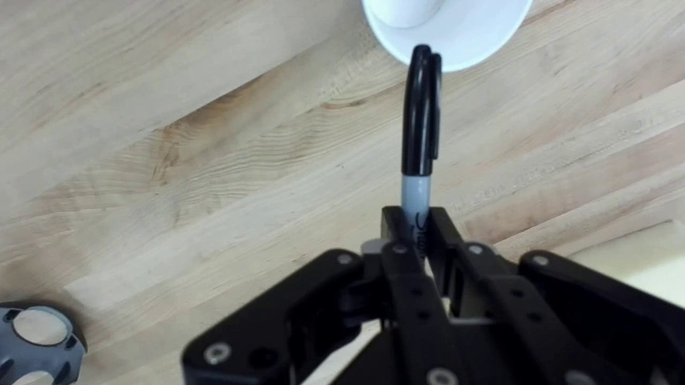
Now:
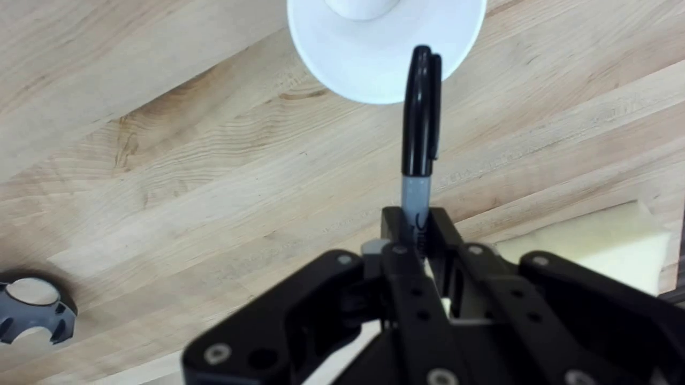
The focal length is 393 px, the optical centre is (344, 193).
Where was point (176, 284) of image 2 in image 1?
[196, 319]
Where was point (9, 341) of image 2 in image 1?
[8, 384]
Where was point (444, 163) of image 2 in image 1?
[478, 177]
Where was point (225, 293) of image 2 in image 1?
hidden
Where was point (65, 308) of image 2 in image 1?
[76, 341]
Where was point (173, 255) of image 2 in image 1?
[197, 283]
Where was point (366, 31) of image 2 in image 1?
[410, 34]
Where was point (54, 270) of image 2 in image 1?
[69, 301]
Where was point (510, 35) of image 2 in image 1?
[538, 46]
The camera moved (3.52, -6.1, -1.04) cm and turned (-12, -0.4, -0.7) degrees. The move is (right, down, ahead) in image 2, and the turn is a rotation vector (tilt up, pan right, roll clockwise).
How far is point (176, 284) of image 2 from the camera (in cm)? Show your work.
In image 1: (196, 319)
Lens distortion: small
Without the rotation = (196, 319) rotated by (12, 0.4, 0.7) degrees = (204, 231)
Disparity in y = 231 − 284 = -53 px
Pixels from centre = 231 − 193 = 38 px
Depth = (focal length × move down − pixels from centre × move ahead) ÷ disparity = (393 × (-6.1) − 38 × (-1.04)) ÷ (-53) = (-2397.3 − (-39.52)) ÷ (-53) = -2357.78 ÷ (-53) = 44.5 cm
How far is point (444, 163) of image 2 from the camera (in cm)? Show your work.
In image 1: (478, 177)
Lens distortion: small
Without the rotation = (478, 177) rotated by (12, 0.4, 0.7) degrees = (486, 94)
Disparity in y = 94 − 163 = -69 px
Pixels from centre = 94 − 193 = -99 px
Depth = (focal length × move down − pixels from centre × move ahead) ÷ disparity = (393 × (-6.1) − (-99) × (-1.04)) ÷ (-69) = (-2397.3 − 102.96) ÷ (-69) = -2500.26 ÷ (-69) = 36.2 cm
